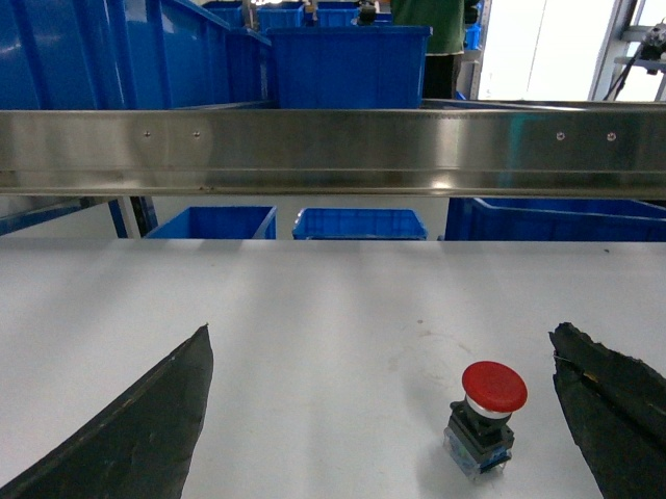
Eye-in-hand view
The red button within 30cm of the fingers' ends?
Yes
